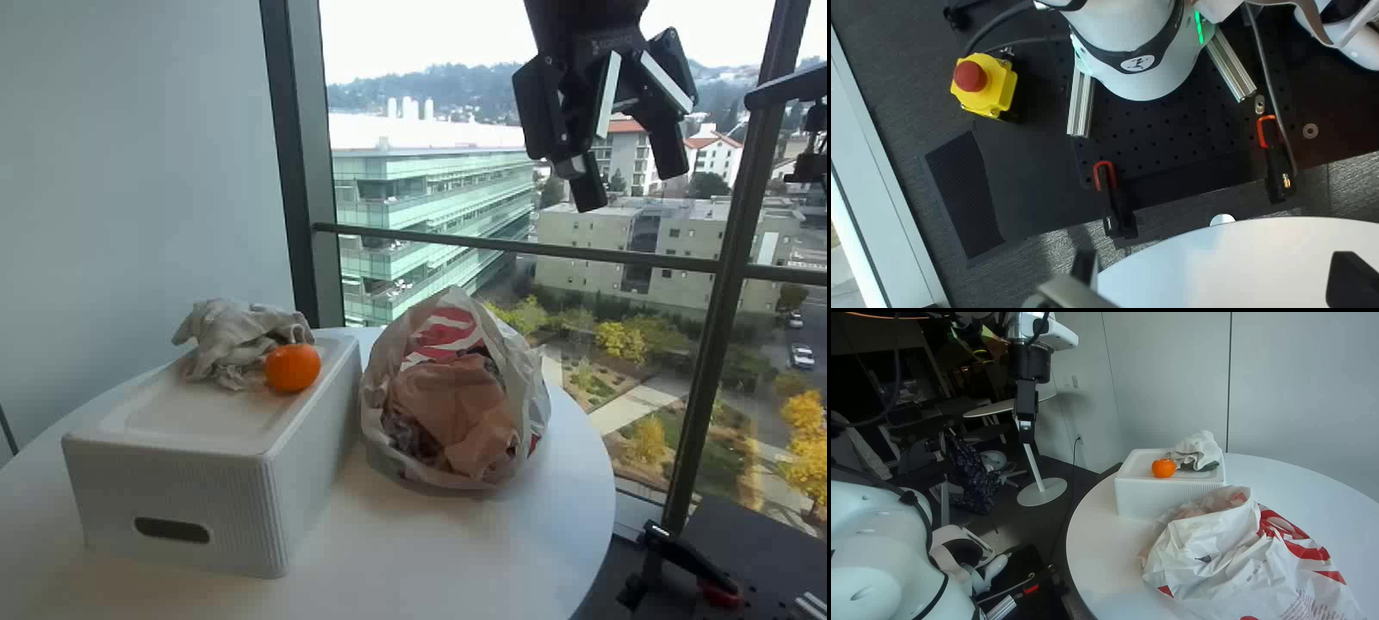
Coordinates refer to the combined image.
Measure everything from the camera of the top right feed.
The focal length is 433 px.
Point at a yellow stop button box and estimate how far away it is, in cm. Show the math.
Location: (989, 90)
Opposite edges: (978, 115), (991, 55)
Apparent size = √((991 − 978)² + (115 − 55)²) = 61 px
Real size ≈ 8.4 cm
Depth = focal length × real size / apparent size = 433 × 8.4 / 61 = 59.6 cm
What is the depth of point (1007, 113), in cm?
64.3
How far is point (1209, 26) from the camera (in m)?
0.56
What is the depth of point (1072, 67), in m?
0.63
